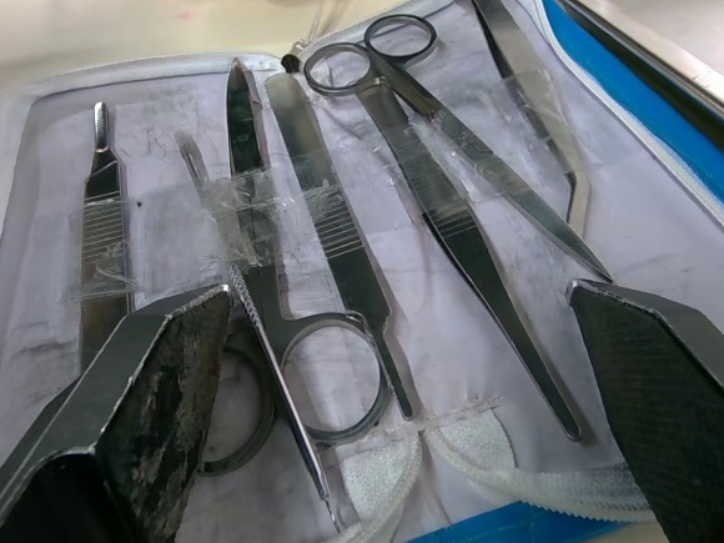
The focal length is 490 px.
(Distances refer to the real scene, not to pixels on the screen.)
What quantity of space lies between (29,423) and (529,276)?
109 millimetres

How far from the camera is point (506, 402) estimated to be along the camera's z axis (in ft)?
0.312

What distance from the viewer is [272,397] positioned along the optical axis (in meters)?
0.098

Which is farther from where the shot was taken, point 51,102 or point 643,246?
point 51,102

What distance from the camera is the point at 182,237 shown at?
12.4 centimetres

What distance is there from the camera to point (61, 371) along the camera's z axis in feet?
0.336

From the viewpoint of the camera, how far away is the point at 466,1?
7.10 inches

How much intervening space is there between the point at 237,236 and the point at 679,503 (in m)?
0.102

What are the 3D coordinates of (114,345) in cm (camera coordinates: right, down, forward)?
(-3.5, 1.0, 6.9)

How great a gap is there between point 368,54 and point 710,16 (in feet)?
0.403

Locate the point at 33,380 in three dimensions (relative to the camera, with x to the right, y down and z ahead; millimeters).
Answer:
(-70, 23, 102)

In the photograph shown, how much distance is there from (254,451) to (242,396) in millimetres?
12

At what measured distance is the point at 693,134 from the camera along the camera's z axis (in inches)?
5.04

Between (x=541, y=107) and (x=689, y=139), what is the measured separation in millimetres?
39

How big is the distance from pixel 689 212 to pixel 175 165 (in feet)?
0.447

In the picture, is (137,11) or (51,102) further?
(137,11)

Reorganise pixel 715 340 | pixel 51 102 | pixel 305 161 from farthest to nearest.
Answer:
pixel 51 102, pixel 305 161, pixel 715 340

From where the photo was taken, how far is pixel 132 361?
6.4 cm

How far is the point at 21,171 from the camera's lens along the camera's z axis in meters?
0.146

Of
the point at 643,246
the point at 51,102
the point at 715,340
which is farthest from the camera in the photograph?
the point at 51,102

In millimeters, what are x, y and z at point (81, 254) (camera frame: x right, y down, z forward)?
(-72, -4, 123)

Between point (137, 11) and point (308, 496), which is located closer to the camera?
point (308, 496)

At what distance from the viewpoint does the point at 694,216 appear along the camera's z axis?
11.5cm
